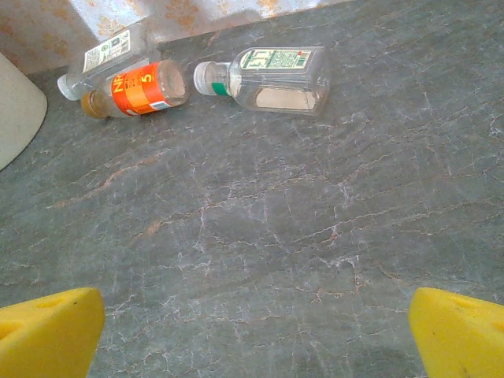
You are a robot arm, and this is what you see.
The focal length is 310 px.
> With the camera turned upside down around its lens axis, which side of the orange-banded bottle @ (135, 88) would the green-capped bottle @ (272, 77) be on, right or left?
left
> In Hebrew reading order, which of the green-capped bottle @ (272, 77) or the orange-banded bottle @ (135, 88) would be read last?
the orange-banded bottle
